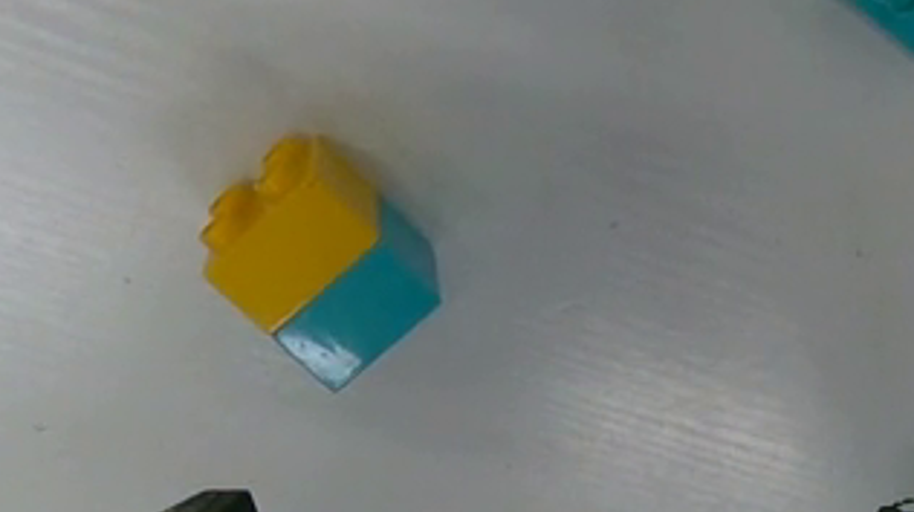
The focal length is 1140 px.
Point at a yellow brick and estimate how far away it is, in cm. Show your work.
Pixel: (284, 235)
Edges: (246, 183), (333, 280)
Apparent span = √((333 - 246)² + (280 - 183)²) = 130 px
Physical span ≈ 2.8 cm
Distance = focal length × physical span / apparent span = 1140 × 2.8 / 130 = 24.6 cm
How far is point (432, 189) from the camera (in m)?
0.26
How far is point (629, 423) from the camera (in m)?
0.30
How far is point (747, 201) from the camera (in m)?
0.28
